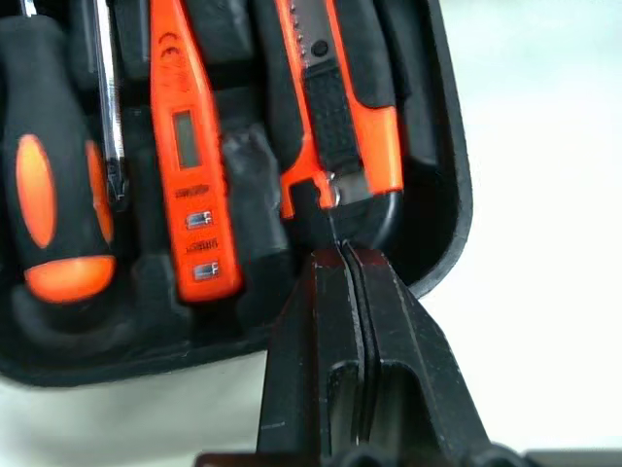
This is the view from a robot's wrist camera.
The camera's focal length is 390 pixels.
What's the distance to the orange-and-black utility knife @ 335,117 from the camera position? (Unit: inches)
4.3 inches
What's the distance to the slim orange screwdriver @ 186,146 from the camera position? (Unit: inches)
4.2 inches
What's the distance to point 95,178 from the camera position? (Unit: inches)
4.2 inches
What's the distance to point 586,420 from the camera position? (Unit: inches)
4.6 inches
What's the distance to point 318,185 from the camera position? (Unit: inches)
4.3 inches
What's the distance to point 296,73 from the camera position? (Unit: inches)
4.4 inches
